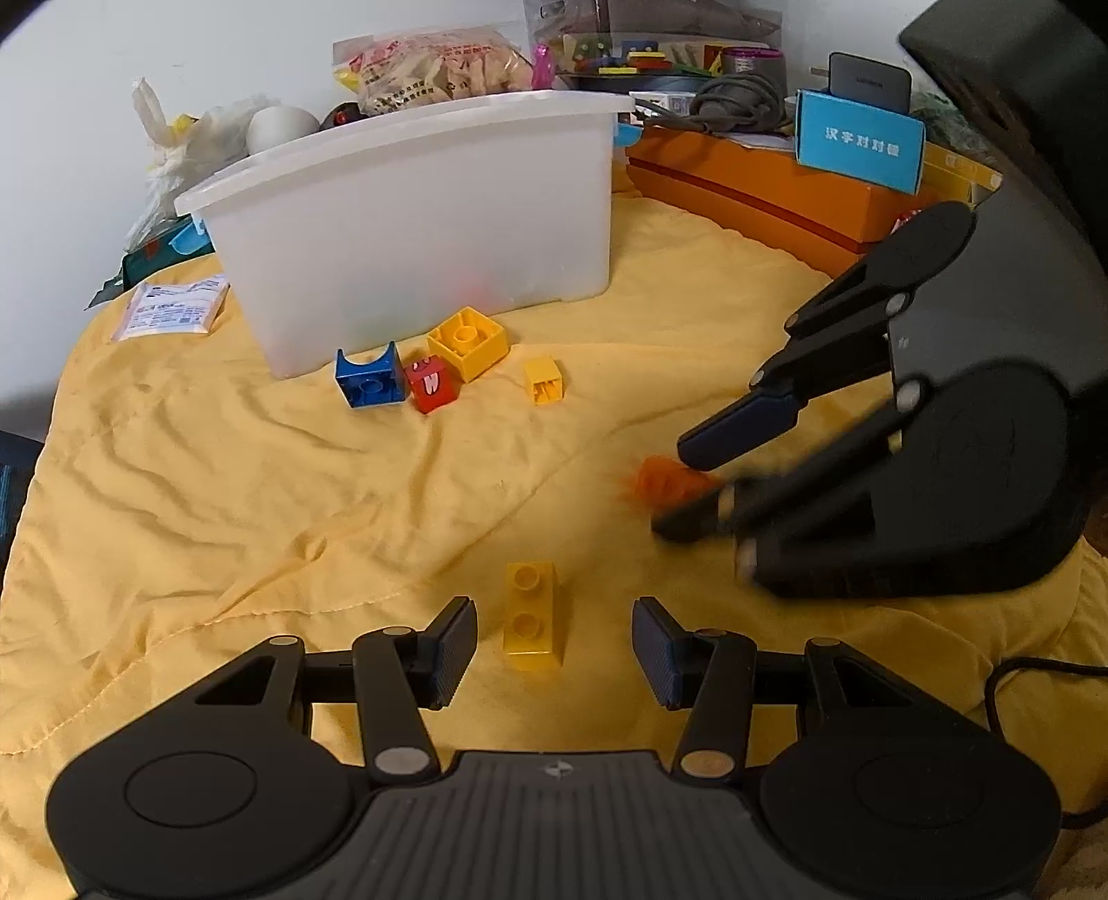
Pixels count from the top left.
Can you see whether the orange box at pixel x=762, y=187 or the red brick at pixel x=431, y=385 is farther from the camera?
The orange box
how long is the yellow two-stud brick at pixel x=530, y=617
(Unit: mm)
37mm
Find the real distance, not the image one, between the white plastic bin at pixel x=416, y=208 and the big yellow brick at pixel x=468, y=343. (Unit: mm)
93mm
Find the distance between the small yellow brick at pixel x=544, y=379 and the blue arch brick at pixel x=371, y=378. (Unit: mm)
94mm
How wide is the red brick at pixel x=431, y=385 where the fingers would close on it? (Unit: mm)
24mm
